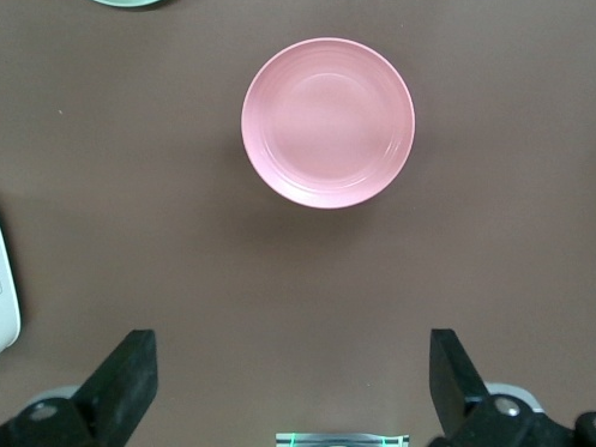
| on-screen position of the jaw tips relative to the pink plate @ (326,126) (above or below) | below |
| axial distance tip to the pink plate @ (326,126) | 15.8 in |
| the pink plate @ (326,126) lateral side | right |
